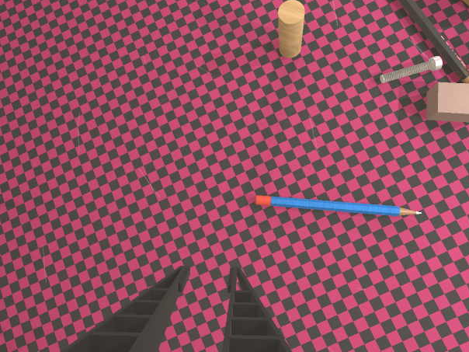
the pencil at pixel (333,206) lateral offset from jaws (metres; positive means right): +0.10
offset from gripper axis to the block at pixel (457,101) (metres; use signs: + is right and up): +0.20, +0.10
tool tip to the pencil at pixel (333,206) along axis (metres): 0.12
